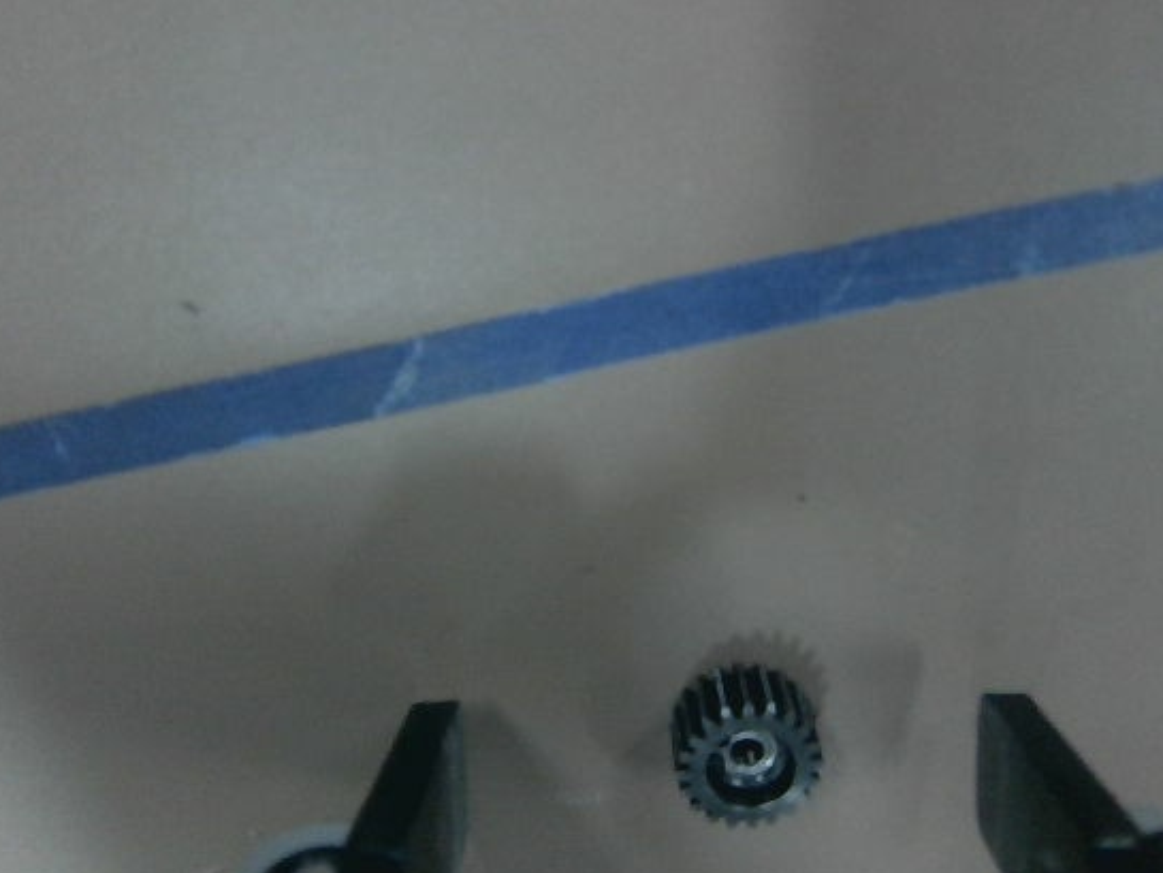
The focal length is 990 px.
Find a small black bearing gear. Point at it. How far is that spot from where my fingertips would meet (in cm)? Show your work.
Where the fingertips would meet: at (716, 732), depth ≈ 16.0 cm
Small black bearing gear: at (745, 737), depth ≈ 14.8 cm
Forward = object depth - fingertip depth = 14.8 - 16.0 = -1.2 cm
Right of the fingertips ≈ 0.3 cm
Down from the fingertips ≈ -0.4 cm
Distance = √(forward² + right² + down²) = √((-1.2)² + 0.3² + (-0.4)²) = 1.3 cm
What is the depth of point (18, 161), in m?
0.126
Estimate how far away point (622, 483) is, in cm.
14.2
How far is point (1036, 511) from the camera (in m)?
0.146
